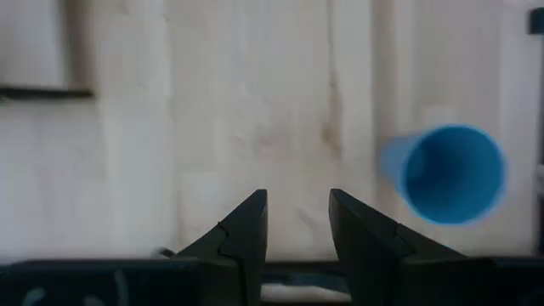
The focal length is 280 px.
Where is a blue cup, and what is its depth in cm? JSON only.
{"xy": [450, 173], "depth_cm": 26.9}
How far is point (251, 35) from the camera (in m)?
0.315
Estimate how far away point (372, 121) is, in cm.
31.4
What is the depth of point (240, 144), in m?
0.327
